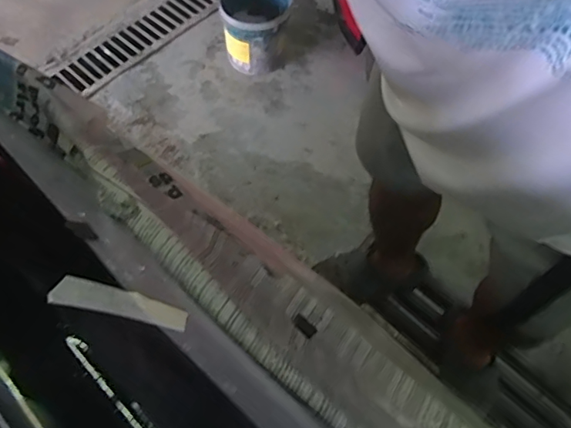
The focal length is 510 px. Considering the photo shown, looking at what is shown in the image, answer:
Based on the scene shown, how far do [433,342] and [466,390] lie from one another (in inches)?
4.18

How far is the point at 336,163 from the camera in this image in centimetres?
206.4

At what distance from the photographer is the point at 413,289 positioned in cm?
115.0

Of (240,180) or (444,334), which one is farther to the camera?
(240,180)

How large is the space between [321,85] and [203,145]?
0.56 metres

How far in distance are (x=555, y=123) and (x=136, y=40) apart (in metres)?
2.41

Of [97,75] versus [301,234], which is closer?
[301,234]

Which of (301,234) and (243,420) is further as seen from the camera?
(301,234)

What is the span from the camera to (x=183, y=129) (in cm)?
216.1

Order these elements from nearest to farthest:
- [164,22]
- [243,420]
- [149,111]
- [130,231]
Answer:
[130,231], [243,420], [149,111], [164,22]

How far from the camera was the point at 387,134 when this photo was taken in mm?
659

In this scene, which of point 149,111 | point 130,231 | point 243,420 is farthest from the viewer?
point 149,111

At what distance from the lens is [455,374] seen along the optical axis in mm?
1023

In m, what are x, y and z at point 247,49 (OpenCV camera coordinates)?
(-0.168, -0.713, 2.211)

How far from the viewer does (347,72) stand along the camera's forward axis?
7.264 feet

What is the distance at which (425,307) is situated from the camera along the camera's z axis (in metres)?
1.12

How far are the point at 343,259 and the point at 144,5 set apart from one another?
1963 millimetres

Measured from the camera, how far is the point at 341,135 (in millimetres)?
2098

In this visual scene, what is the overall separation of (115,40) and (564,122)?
2.45m

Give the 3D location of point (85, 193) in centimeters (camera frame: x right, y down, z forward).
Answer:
(-12.5, -1.3, 30.9)

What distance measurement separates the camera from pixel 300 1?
8.470ft

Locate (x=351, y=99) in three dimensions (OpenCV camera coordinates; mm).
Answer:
(265, -469, 2133)

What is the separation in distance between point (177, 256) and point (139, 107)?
80.53 inches
